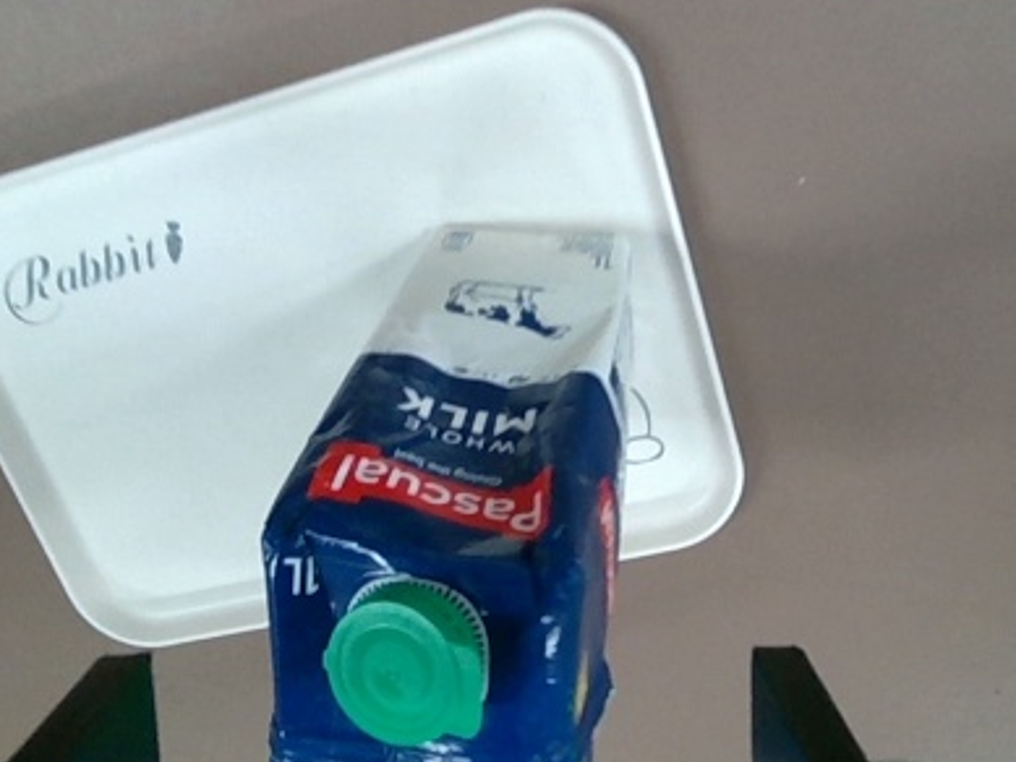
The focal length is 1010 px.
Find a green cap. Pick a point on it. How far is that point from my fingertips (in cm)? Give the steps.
Where the fingertips would meet: pixel (453, 666), depth ≈ 16.4 cm
Green cap: pixel (406, 648), depth ≈ 19.8 cm
Forward = object depth − fingertip depth = 19.8 − 16.4 = 3.4 cm
Right of the fingertips ≈ -1.2 cm
Down from the fingertips ≈ 0.9 cm
Straight-line distance = √(forward² + right² + down²) = √(3.4² + (-1.2)² + 0.9²) = 3.7 cm
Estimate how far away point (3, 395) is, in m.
0.428
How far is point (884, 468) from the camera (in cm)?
40.0
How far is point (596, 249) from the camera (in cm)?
35.8
